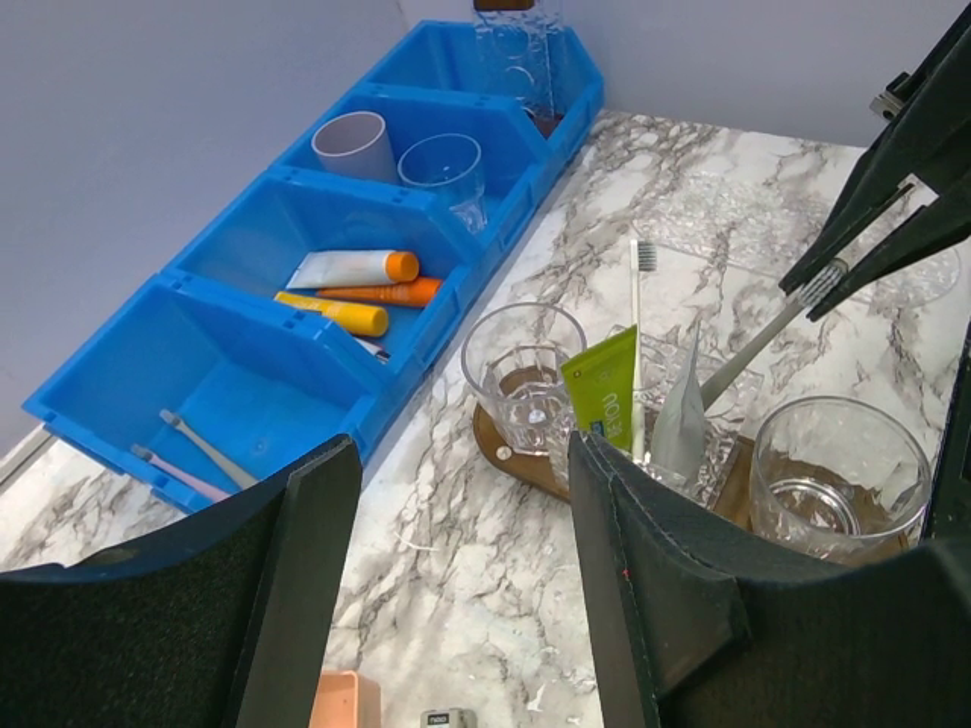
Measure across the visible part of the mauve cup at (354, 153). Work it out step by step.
Real size: about 7.0 cm
Edges: (321, 162), (388, 144)
Size in the image = sqrt((388 - 321)^2 + (162 - 144)^2) = 69 px
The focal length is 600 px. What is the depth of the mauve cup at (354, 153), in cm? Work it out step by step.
Depth = focal length * real size / size in the image = 600 * 7.0 / 69 = 60.9 cm
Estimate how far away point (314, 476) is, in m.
0.112
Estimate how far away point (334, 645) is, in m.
0.418
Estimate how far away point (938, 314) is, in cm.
48.1
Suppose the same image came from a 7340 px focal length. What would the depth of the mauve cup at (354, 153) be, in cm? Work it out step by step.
Depth = focal length * real size / size in the image = 7340 * 7.0 / 69 = 744.6 cm
